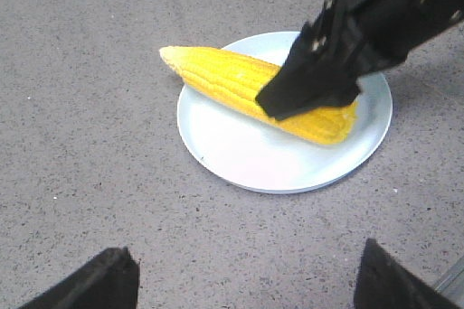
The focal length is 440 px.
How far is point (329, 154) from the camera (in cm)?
36.5
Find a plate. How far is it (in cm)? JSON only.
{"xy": [247, 151], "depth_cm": 37.5}
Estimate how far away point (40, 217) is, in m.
0.36
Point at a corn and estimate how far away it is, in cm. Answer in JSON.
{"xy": [229, 76], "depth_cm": 36.1}
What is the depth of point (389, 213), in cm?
33.4
